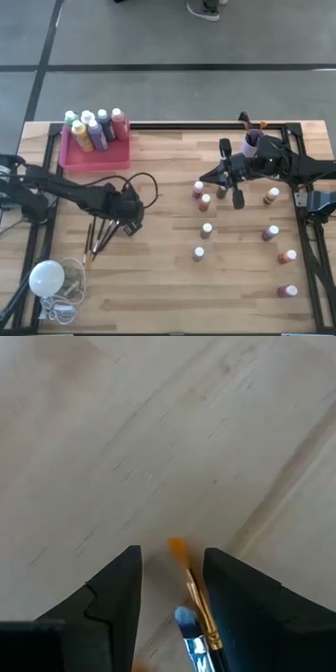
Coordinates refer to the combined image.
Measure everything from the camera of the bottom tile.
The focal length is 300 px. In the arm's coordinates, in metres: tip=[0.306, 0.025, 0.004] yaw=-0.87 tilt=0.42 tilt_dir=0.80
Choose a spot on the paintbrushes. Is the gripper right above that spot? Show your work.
Paintbrushes: pixel (187, 620)
Going straight down, the gripper lands at: (174, 559)
Error right in the picture ≈ 0.005 m
Error up in the picture ≈ -0.021 m
Picture right, in the arm's axes = (cos(yaw), sin(yaw)) = (cos(-0.87), sin(-0.87)) = (0.645, -0.764)
Picture up, in the arm's axes = (-sin(yaw), cos(yaw)) = (0.764, 0.645)
Move = error right * picture right + error up * picture up = 0.005 * (0.645, -0.764) + (-0.021) * (0.764, 0.645) = (-0.013, -0.017) m
Goal = tip + move = (0.306, 0.025) + (-0.013, -0.017) = (0.293, 0.008) m
Length of the move = sqrt((-0.013)^2 + (-0.017)^2) = 0.021 m
Lined up (within 0.02 m)? 0.021 >= 0.02, so no
